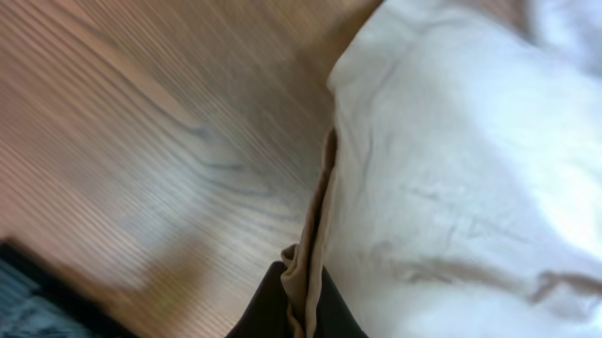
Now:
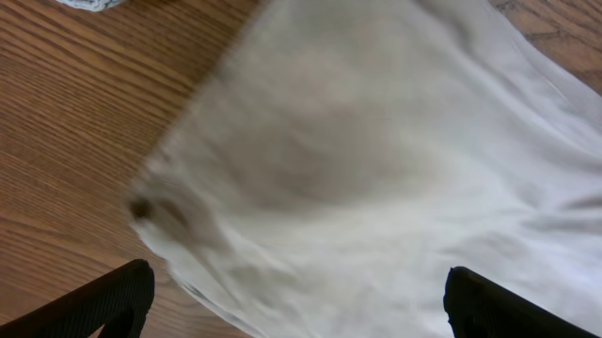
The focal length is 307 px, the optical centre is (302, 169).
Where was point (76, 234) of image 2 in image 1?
[115, 36]
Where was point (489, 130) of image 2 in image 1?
[586, 65]
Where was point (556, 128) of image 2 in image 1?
out of view
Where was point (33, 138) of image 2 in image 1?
out of view
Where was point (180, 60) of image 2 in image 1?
out of view
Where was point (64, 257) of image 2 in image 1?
[86, 62]
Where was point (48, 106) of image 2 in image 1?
out of view
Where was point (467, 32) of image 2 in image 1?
out of view
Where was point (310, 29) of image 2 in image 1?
out of view
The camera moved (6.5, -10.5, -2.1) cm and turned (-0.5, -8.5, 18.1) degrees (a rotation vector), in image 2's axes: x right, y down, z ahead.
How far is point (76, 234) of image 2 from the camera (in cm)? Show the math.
In image 1: (115, 36)
Lens distortion: small
Without the rotation = (115, 36) rotated by (0.5, 8.5, -18.1) degrees = (143, 97)
Shift in y = 97 - 234 = -137 px
Pixels from centre = 97 - 169 = -72 px
Depth = (focal length · move down - pixels from centre · move ahead) / shift = (307 · (-10.5) - (-72) · (-2.1)) / (-137) = (-3223.5 - 151.2) / (-137) = -3374.7 / (-137) = 24.6 cm
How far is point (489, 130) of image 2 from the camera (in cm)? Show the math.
In image 1: (586, 65)
Lens distortion: small
Without the rotation = (586, 65) rotated by (0.5, 8.5, -18.1) degrees = (627, -60)
Shift in y = -60 - 130 = -190 px
Pixels from centre = -60 - 169 = -229 px
Depth = (focal length · move down - pixels from centre · move ahead) / shift = (307 · (-10.5) - (-229) · (-2.1)) / (-190) = (-3223.5 - 480.9) / (-190) = -3704.4 / (-190) = 19.5 cm
